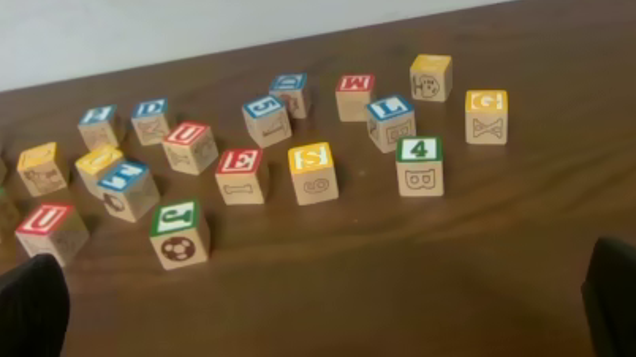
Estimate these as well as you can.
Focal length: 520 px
Measured left/right from the fingertips, the green-faced cube at pixel x=420, y=149 sits 7 cm to the right.
Measured along the approach axis, the fingertips are short of the green-faced cube at pixel x=420, y=149 by 23 cm.
The green block at pixel x=177, y=218 lies ahead of the gripper tips, along the gripper axis, by 20 cm.
For the fingers to line up with the green block at pixel x=177, y=218, the hand should shift 9 cm to the left.
